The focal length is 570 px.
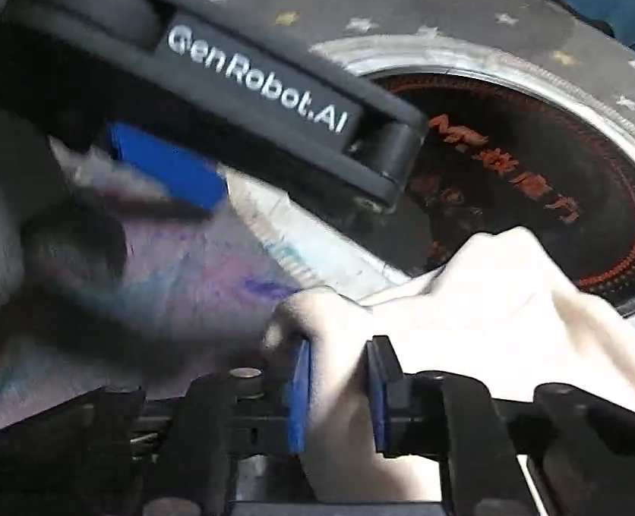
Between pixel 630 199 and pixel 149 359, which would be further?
pixel 630 199

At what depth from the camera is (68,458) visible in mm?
67

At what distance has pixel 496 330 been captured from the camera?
0.188m

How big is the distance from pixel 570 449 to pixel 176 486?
0.052 metres

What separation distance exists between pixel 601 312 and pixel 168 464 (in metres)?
0.179

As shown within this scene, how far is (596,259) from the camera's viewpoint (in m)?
0.276

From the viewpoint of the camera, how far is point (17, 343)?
0.191 m

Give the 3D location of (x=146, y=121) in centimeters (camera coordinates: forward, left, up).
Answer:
(10.4, 3.3, 2.6)

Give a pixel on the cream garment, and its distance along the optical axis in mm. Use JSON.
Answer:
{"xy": [527, 339], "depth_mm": 192}

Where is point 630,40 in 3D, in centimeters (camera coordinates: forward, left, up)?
(123.7, -82.4, 55.9)

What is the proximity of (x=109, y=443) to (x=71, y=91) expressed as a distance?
0.226 feet

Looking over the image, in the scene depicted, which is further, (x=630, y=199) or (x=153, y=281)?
(x=630, y=199)

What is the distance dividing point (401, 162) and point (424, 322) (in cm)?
8.7

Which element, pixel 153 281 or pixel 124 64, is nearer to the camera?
pixel 124 64

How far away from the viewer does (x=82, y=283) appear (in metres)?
0.215

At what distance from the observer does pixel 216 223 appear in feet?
0.823

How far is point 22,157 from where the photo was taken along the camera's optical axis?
12.1cm

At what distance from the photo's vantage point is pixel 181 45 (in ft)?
0.288
